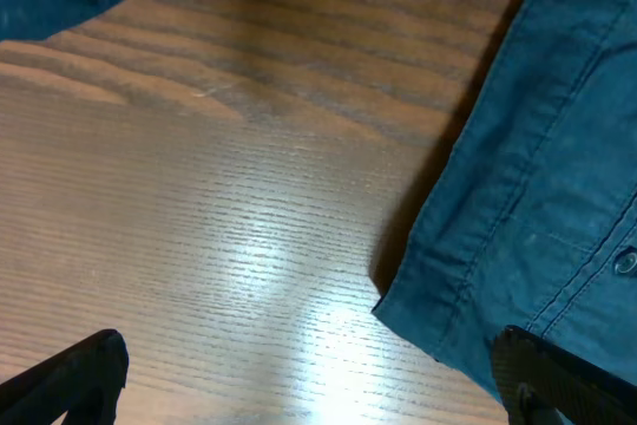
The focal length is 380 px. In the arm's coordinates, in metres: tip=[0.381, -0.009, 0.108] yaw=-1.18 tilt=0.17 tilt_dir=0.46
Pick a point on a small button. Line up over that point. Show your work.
Small button: pixel (628, 263)
Spot straight below the gripper: (311, 213)
Error right in the picture ≈ 0.170 m
Error up in the picture ≈ -0.023 m
Picture right, in the arm's axes = (cos(yaw), sin(yaw)) = (cos(-1.18), sin(-1.18)) = (0.381, -0.925)
Picture up, in the arm's axes = (-sin(yaw), cos(yaw)) = (0.925, 0.381)
Move = error right × picture right + error up × picture up = 0.170 × (0.381, -0.925) + (-0.023) × (0.925, 0.381) = (0.043, -0.166) m
Target = tip + move = (0.381, -0.009) + (0.043, -0.166) = (0.424, -0.175) m
Length of the move = √(0.043² + (-0.166)²) = 0.171 m
Lined up before moving (within 0.02 m)? 0.171 ≥ 0.02, so no
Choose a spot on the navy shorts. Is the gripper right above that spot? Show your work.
Navy shorts: pixel (546, 246)
Spot straight below the gripper: (311, 213)
Error right in the picture ≈ 0.123 m
Error up in the picture ≈ -0.013 m
Picture right, in the arm's axes = (cos(yaw), sin(yaw)) = (cos(-1.18), sin(-1.18)) = (0.381, -0.925)
Picture up, in the arm's axes = (-sin(yaw), cos(yaw)) = (0.925, 0.381)
Move = error right × picture right + error up × picture up = 0.123 × (0.381, -0.925) + (-0.013) × (0.925, 0.381) = (0.035, -0.119) m
Target = tip + move = (0.381, -0.009) + (0.035, -0.119) = (0.416, -0.128) m
Length of the move = √(0.035² + (-0.119)²) = 0.124 m
Lined up (within 0.02 m)? 0.124 ≥ 0.02, so no
